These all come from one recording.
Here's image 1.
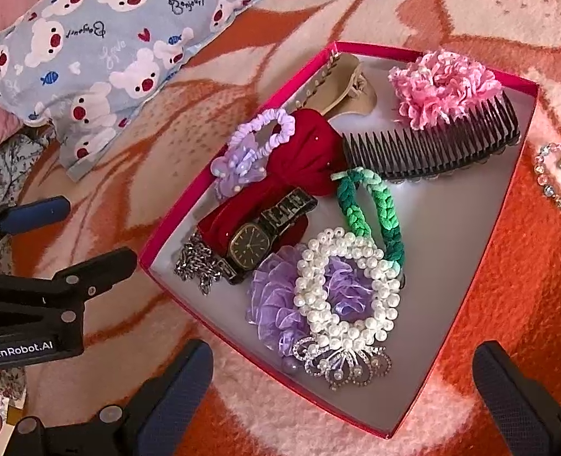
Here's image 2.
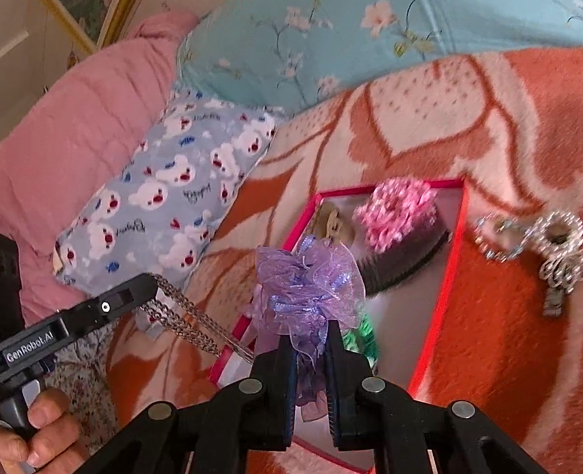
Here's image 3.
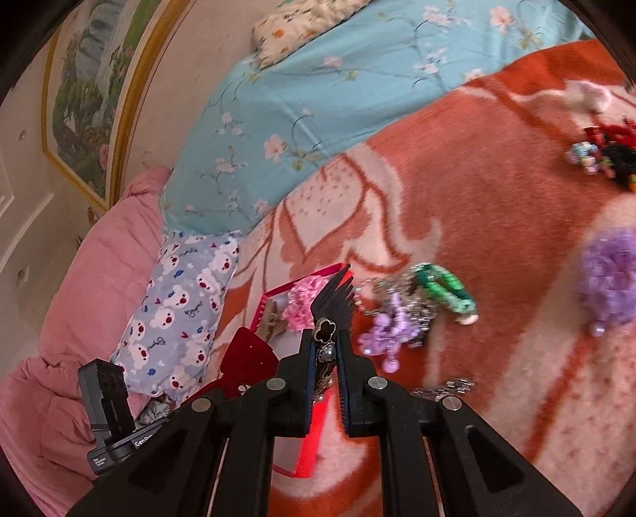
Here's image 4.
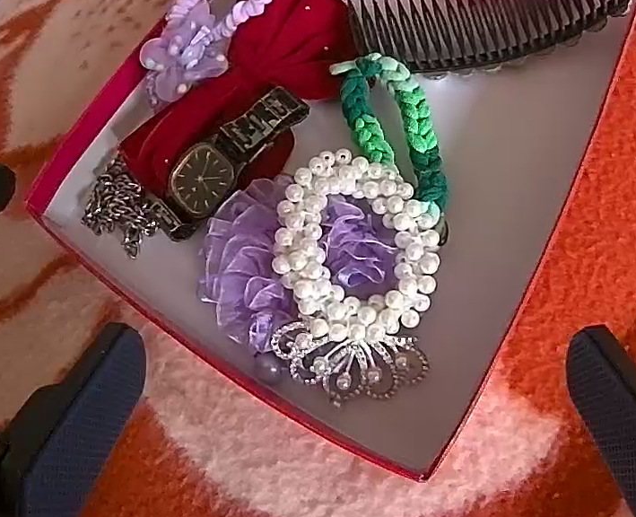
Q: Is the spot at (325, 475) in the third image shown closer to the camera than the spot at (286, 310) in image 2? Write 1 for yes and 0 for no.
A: 0
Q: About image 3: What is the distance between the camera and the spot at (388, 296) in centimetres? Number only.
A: 28.6
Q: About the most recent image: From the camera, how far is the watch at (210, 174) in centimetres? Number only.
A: 22.4
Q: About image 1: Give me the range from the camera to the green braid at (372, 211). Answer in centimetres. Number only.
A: 22.3
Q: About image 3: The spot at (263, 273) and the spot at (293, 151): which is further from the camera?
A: spot at (263, 273)
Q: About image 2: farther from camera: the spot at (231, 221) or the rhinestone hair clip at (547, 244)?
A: spot at (231, 221)
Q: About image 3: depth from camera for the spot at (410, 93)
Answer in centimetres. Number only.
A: 34.0
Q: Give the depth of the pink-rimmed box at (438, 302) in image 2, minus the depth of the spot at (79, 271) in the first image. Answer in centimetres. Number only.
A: 5.3
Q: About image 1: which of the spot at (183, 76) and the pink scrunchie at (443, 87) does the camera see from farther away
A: spot at (183, 76)
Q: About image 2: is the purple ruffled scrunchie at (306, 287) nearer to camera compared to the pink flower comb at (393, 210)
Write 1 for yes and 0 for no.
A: 1
